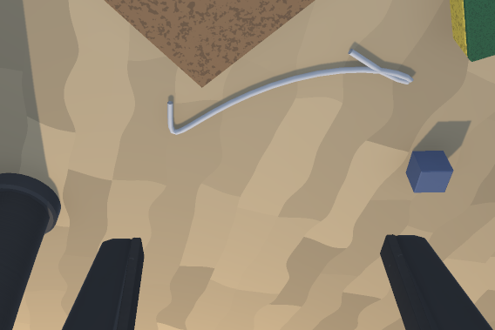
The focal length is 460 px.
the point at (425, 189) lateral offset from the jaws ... 200 millimeters to the right.
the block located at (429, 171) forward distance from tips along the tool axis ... 261 millimeters.
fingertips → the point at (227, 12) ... 247 millimeters.
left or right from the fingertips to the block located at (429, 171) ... Right.
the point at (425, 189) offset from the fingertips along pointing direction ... 262 millimeters.
